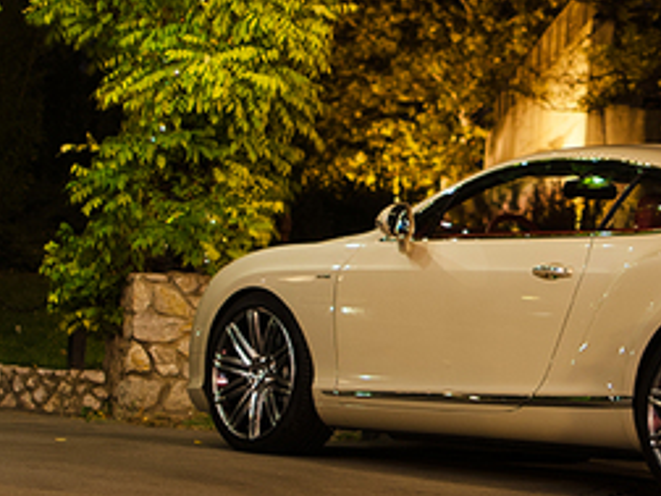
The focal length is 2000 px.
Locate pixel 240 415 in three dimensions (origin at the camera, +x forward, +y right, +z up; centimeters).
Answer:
(1079, -49, -90)

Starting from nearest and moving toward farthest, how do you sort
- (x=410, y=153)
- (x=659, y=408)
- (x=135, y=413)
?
(x=659, y=408) → (x=135, y=413) → (x=410, y=153)

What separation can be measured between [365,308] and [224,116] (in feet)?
13.6

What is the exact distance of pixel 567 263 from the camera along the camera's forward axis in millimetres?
9026

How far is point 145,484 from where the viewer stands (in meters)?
8.86

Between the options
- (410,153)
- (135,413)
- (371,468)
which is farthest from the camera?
(410,153)

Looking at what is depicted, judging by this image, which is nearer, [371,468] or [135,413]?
[371,468]

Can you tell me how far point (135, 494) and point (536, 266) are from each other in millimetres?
2140

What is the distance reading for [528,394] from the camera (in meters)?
9.10

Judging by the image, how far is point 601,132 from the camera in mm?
26334

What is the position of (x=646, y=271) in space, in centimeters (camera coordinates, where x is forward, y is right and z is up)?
(861, 137, -10)

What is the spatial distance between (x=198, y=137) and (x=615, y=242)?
17.6ft

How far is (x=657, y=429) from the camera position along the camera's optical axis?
845 cm

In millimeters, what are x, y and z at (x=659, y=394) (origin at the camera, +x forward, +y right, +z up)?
(8419, 1401, -624)

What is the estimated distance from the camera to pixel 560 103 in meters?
28.8

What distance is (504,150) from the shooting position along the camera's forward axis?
1347 inches

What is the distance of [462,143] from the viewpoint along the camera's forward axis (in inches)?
1479

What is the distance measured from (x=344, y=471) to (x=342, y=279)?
103 cm

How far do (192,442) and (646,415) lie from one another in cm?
377

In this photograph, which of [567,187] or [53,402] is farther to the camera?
[53,402]

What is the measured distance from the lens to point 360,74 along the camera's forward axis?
36.3 metres

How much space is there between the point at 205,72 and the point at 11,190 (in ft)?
57.5

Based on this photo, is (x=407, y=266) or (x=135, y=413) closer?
(x=407, y=266)
